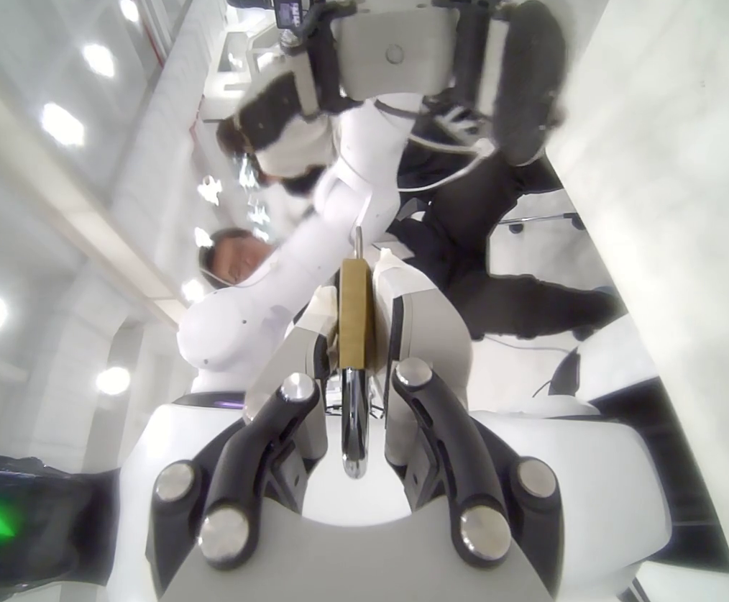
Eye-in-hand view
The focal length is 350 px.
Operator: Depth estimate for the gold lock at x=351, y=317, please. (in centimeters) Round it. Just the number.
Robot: 10
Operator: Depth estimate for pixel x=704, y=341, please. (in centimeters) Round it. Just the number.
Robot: 27
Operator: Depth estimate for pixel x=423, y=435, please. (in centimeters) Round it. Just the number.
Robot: 8
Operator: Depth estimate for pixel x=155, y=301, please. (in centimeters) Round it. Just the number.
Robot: 465
